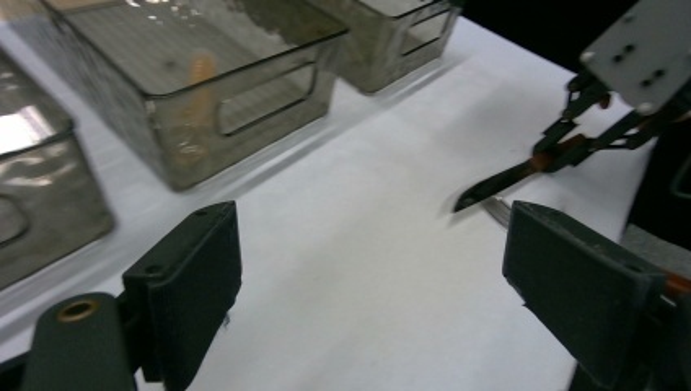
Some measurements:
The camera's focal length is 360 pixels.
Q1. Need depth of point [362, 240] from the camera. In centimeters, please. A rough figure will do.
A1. ~24 cm

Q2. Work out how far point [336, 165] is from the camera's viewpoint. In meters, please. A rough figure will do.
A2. ~0.27 m

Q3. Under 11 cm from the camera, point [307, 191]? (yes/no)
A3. No

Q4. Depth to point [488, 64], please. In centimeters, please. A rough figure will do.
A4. ~43 cm

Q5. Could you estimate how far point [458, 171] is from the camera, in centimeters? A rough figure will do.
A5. ~30 cm

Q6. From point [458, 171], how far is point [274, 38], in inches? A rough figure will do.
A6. ~8 in

